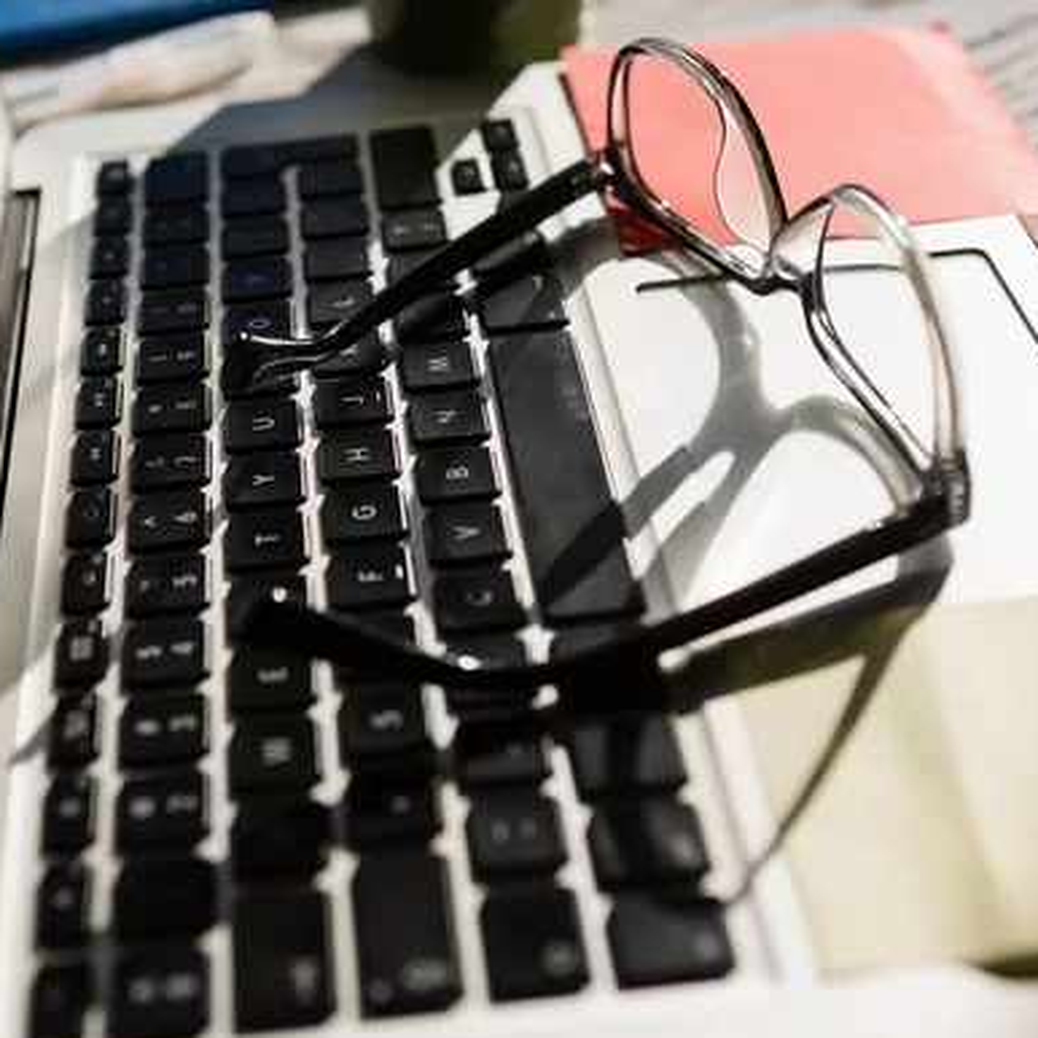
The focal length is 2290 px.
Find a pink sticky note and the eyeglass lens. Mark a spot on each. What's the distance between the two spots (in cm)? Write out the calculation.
Pink sticky note: pixel (837, 125), depth ≈ 52.8 cm
Eyeglass lens: pixel (695, 154), depth ≈ 52.3 cm
Gap across the image ≈ 3.4 cm
Depth gap = 52.8 − 52.3 = 0.5 cm
Distance = √(gap across the image² + depth gap²) = √(3.4² + 0.5²) = 3.4 cm
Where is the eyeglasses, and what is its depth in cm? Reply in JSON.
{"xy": [759, 270], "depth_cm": 49.0}
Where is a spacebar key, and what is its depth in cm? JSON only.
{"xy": [560, 482], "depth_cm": 44.3}
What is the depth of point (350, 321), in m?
0.476
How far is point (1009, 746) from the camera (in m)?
0.397
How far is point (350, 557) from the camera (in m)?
0.434
